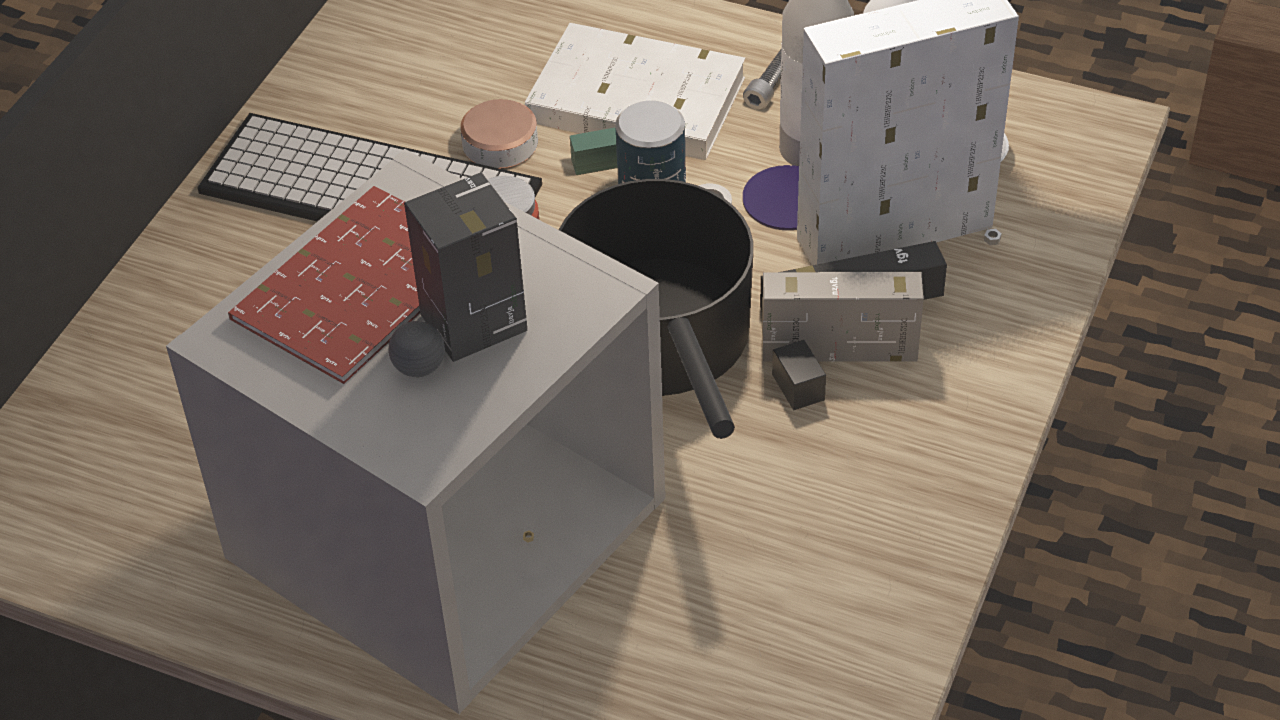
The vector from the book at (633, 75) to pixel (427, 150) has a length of 0.25 m.
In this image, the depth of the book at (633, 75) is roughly 2.51 m.
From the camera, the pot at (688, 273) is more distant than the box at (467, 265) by 0.54 m.
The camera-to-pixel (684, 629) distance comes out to 2.03 m.
